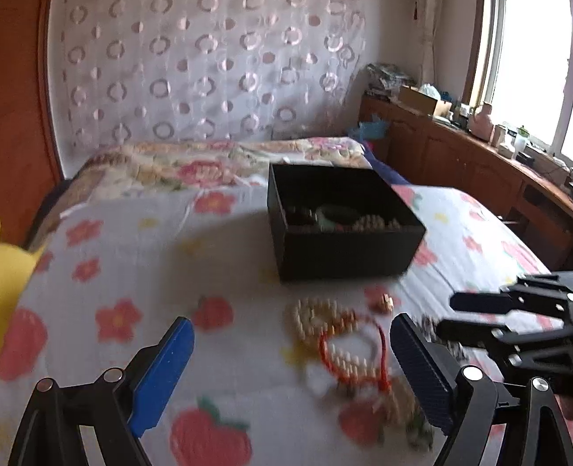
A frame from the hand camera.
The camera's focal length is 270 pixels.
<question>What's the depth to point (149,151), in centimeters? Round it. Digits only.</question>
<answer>110</answer>
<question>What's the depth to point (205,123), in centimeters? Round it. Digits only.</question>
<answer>184</answer>
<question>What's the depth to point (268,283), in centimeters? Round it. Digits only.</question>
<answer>23</answer>
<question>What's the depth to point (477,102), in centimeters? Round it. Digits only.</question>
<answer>147</answer>
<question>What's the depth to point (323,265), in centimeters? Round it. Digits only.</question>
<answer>22</answer>
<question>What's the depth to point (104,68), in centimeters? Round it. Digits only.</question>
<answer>131</answer>
